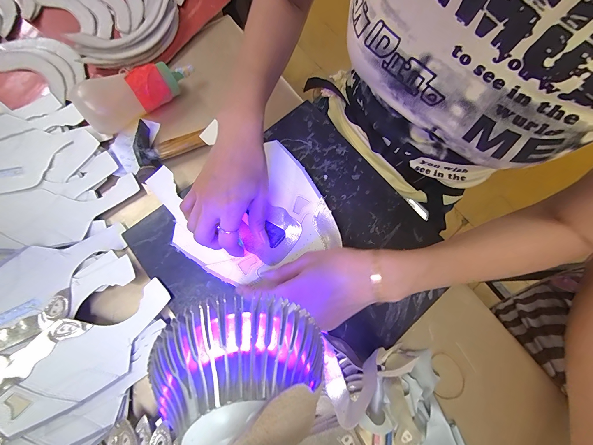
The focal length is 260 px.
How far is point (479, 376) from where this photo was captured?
306mm

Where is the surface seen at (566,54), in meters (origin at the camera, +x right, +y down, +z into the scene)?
(0.153, -0.096, 0.148)

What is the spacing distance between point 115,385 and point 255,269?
197 mm

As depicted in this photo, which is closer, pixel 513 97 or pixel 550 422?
pixel 513 97

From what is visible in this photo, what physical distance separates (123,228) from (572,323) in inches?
21.68

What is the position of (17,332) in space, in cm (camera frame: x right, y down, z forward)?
(-30.2, 11.9, 28.1)

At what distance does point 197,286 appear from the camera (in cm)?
31.0

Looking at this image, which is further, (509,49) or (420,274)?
(420,274)

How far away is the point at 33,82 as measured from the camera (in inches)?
15.51

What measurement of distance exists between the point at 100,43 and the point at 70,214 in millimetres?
271

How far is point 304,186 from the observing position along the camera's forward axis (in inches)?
12.70

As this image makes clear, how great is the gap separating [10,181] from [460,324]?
0.597 metres

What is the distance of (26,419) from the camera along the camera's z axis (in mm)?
253

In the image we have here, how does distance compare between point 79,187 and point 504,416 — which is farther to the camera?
point 79,187

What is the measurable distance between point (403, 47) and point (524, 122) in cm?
10.4

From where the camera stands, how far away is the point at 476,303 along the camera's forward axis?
1.051ft

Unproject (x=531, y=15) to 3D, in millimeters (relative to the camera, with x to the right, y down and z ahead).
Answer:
(134, -118, 148)

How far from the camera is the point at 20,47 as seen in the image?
0.401m

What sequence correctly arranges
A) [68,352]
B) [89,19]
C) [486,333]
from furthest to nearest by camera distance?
[89,19] → [486,333] → [68,352]

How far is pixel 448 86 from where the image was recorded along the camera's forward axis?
0.199m

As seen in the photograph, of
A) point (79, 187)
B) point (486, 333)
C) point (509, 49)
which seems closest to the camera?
point (509, 49)

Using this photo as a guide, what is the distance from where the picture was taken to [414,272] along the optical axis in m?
0.225

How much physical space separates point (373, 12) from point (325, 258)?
207 millimetres
